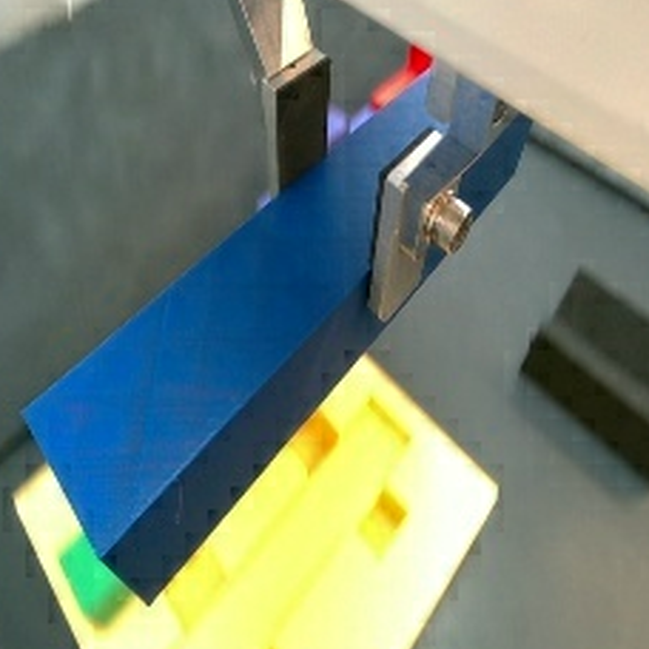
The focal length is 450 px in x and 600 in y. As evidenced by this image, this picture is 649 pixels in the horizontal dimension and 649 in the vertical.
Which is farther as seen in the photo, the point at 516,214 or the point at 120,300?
the point at 516,214

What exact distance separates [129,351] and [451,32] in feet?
0.330

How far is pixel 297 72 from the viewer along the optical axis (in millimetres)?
142

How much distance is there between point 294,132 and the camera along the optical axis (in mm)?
152

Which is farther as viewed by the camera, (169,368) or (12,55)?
(12,55)

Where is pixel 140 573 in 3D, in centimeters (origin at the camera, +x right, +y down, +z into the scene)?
(-4.7, 4.8, 11.2)

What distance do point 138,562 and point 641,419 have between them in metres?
0.357

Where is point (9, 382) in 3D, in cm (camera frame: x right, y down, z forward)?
(-26.3, 3.7, 36.2)

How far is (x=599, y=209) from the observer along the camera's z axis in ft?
1.617

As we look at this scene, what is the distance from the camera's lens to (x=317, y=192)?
0.161 meters

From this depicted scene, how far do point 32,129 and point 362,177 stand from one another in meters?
0.338

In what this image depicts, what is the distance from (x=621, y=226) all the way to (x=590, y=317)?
0.444 feet

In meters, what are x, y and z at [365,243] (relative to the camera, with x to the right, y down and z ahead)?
(0.014, -0.020, 0.150)

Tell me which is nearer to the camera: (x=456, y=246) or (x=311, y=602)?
(x=456, y=246)

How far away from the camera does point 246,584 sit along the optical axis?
276mm

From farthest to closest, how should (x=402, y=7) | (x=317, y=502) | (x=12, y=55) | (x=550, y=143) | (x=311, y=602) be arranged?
(x=550, y=143) > (x=12, y=55) > (x=317, y=502) > (x=311, y=602) > (x=402, y=7)

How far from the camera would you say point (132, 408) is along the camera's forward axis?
11.5 cm

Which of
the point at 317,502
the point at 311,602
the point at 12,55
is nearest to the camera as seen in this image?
the point at 311,602

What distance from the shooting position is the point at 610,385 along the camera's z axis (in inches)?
13.23

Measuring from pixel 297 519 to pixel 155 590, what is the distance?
7.14 inches

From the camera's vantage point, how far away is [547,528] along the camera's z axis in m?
0.336

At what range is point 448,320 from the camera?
0.426m

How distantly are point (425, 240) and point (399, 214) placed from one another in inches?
0.44
